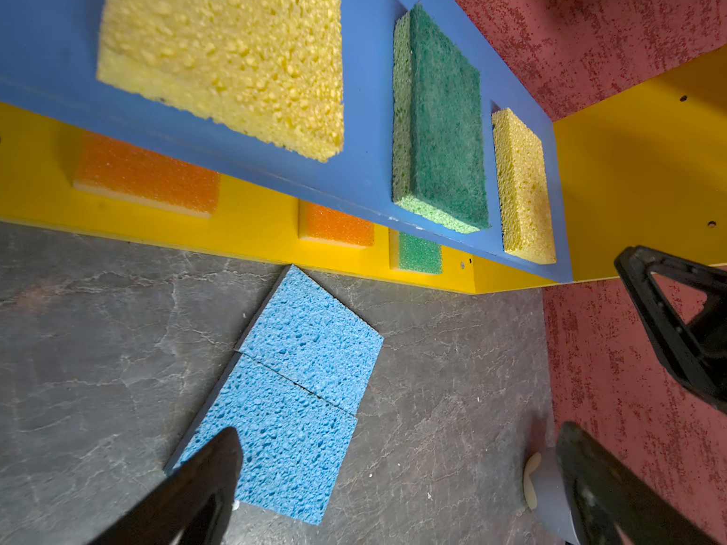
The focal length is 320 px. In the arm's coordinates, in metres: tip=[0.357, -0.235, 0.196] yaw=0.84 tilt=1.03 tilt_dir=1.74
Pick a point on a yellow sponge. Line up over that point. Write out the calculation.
Yellow sponge: pixel (231, 49)
Where the gripper would land: (200, 394)
Gap right in the picture ≈ -0.052 m (measured parallel to the ground, though from here the point appears right of the landing spot)
Gap up in the picture ≈ 0.115 m
Picture right, in the arm's axes = (cos(yaw), sin(yaw)) = (cos(0.84), sin(0.84)) = (0.667, 0.745)
Picture up, in the arm's axes = (-sin(yaw), cos(yaw)) = (-0.745, 0.667)
Move = gap right · picture right + gap up · picture up = -0.052 · (0.667, 0.745) + 0.115 · (-0.745, 0.667) = (-0.120, 0.038) m
Target = tip + move = (0.357, -0.235) + (-0.120, 0.038) = (0.237, -0.197) m
Distance to move = √((-0.120)² + 0.038²) = 0.126 m
Lined up before moving (within 0.02 m)? 0.126 ≥ 0.02, so no
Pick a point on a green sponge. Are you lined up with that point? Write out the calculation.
Green sponge: pixel (438, 138)
Where the gripper would land: (200, 394)
Gap right in the picture ≈ 0.055 m
Gap up in the picture ≈ 0.135 m
Picture right, in the arm's axes = (cos(yaw), sin(yaw)) = (cos(0.84), sin(0.84)) = (0.667, 0.745)
Picture up, in the arm's axes = (-sin(yaw), cos(yaw)) = (-0.745, 0.667)
Move = gap right · picture right + gap up · picture up = 0.055 · (0.667, 0.745) + 0.135 · (-0.745, 0.667) = (-0.064, 0.131) m
Target = tip + move = (0.357, -0.235) + (-0.064, 0.131) = (0.293, -0.104) m
Distance to move = √((-0.064)² + 0.131²) = 0.146 m
Lined up (within 0.02 m)? 0.146 ≥ 0.02, so no
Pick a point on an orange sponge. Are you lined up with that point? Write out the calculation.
Orange sponge: pixel (121, 171)
Where the gripper would land: (200, 394)
Gap right in the picture ≈ -0.066 m
Gap up in the picture ≈ 0.119 m
Picture right, in the arm's axes = (cos(yaw), sin(yaw)) = (cos(0.84), sin(0.84)) = (0.667, 0.745)
Picture up, in the arm's axes = (-sin(yaw), cos(yaw)) = (-0.745, 0.667)
Move = gap right · picture right + gap up · picture up = -0.066 · (0.667, 0.745) + 0.119 · (-0.745, 0.667) = (-0.133, 0.030) m
Target = tip + move = (0.357, -0.235) + (-0.133, 0.030) = (0.224, -0.205) m
Distance to move = √((-0.133)² + 0.030²) = 0.136 m
Lined up (within 0.02 m)? 0.136 ≥ 0.02, so no
